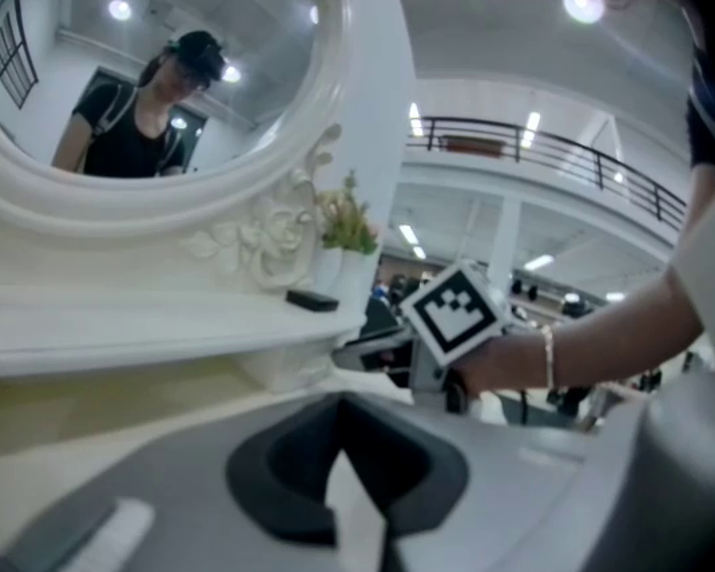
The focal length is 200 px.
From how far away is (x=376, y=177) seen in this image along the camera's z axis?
633mm

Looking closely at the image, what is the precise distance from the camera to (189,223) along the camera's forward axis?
161 millimetres

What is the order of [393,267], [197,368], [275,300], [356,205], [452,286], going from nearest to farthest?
[452,286]
[197,368]
[275,300]
[356,205]
[393,267]

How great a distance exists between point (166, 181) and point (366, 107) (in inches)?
21.28

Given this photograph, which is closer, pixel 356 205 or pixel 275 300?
pixel 275 300

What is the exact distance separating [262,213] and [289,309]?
0.135 meters

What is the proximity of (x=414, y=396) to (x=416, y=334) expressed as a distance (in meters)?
0.060

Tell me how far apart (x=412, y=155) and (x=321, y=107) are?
285.2 cm

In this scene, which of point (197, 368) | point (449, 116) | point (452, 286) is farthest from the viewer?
point (449, 116)

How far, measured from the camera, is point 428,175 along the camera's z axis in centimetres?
250.2

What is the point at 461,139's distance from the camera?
8.082 ft

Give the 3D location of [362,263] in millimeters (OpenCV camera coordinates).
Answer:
(12, -47, 430)

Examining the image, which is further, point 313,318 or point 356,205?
point 356,205

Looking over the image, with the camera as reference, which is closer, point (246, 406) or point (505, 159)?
point (246, 406)

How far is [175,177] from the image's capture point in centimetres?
13.3

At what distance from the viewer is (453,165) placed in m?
2.300

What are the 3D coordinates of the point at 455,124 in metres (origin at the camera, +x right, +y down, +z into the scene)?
(1.554, -2.491, 2.536)

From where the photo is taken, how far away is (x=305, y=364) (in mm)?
221

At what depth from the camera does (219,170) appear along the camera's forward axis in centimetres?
16.9

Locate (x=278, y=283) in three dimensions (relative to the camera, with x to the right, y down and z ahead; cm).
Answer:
(-12.4, -0.4, 30.1)

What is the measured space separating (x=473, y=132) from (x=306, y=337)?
12.279 ft

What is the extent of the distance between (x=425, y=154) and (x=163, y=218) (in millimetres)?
3108

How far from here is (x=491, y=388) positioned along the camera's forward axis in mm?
165
